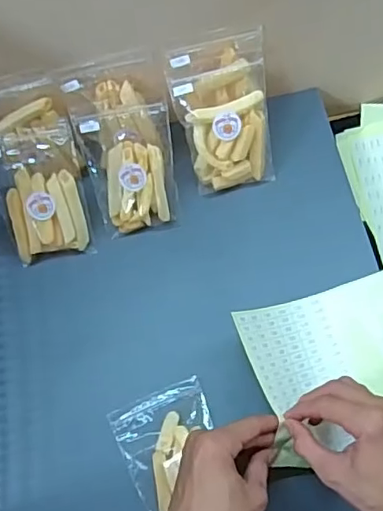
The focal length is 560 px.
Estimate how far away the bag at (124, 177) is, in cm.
60.3
